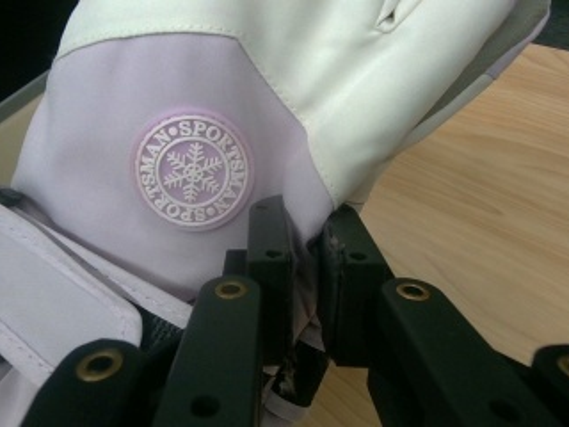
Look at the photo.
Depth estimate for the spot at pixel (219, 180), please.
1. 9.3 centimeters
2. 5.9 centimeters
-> 1. 9.3 centimeters
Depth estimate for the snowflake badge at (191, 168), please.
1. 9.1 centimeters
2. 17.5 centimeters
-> 1. 9.1 centimeters
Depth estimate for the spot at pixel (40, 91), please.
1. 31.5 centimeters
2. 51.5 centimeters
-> 1. 31.5 centimeters
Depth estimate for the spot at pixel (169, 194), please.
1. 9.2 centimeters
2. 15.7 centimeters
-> 1. 9.2 centimeters
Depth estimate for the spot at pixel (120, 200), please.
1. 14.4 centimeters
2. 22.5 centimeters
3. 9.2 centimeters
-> 3. 9.2 centimeters
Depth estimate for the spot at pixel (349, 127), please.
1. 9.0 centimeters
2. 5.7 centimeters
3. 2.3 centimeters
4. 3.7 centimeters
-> 1. 9.0 centimeters
